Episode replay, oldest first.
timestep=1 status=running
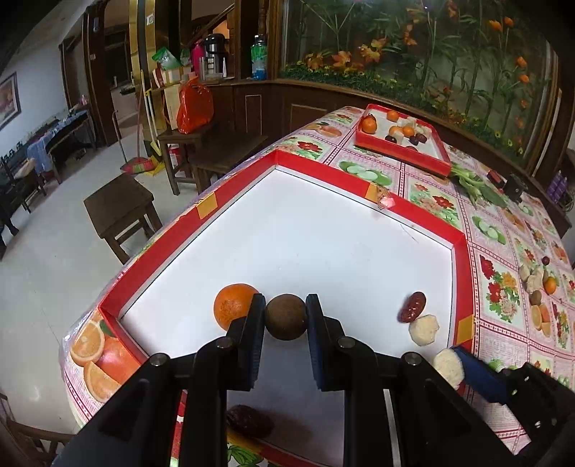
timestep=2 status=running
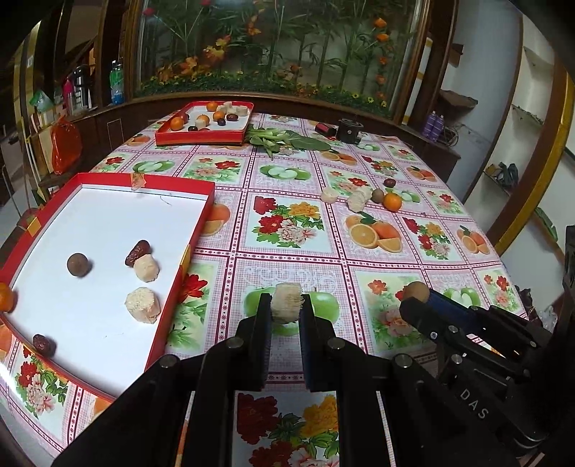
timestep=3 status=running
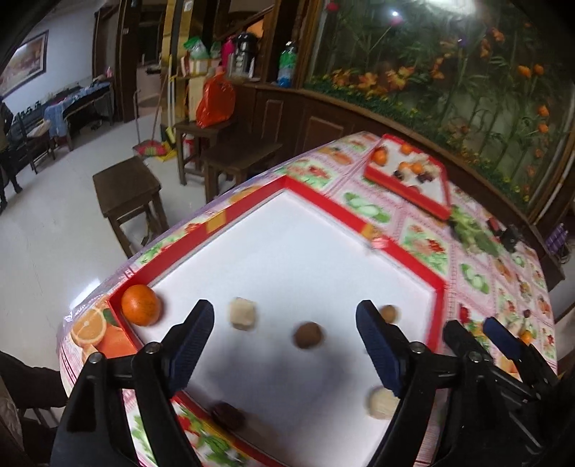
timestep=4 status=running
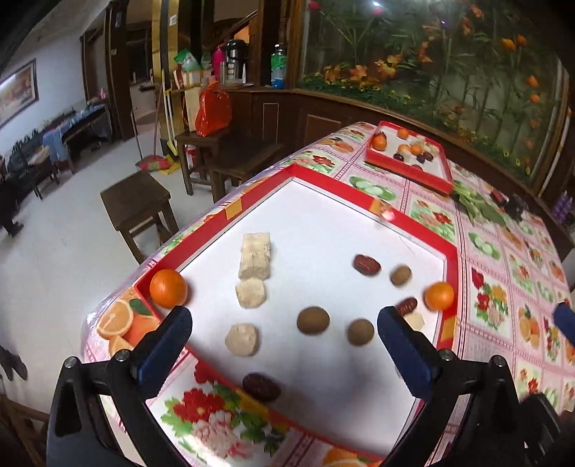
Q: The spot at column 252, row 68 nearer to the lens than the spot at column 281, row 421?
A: No
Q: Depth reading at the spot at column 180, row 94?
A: That's 1.337 m.
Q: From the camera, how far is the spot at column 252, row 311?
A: 0.184 m, roughly.
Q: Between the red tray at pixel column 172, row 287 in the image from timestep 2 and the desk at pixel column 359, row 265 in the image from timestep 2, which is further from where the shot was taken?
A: Probably the desk.
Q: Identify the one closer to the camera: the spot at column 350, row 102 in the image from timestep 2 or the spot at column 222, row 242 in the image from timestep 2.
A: The spot at column 222, row 242 in the image from timestep 2 is nearer.
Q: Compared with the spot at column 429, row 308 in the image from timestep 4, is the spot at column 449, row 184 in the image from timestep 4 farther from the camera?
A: Yes
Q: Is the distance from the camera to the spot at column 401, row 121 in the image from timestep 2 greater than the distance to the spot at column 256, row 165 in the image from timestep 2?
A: Yes
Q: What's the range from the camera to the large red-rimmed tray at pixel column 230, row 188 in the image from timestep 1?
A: The large red-rimmed tray at pixel column 230, row 188 in the image from timestep 1 sits about 0.220 m away.
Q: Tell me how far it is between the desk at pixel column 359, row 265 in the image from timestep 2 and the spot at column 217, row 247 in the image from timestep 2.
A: Just about 0.160 m.
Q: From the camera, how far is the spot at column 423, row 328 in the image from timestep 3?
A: I'd say 0.207 m.
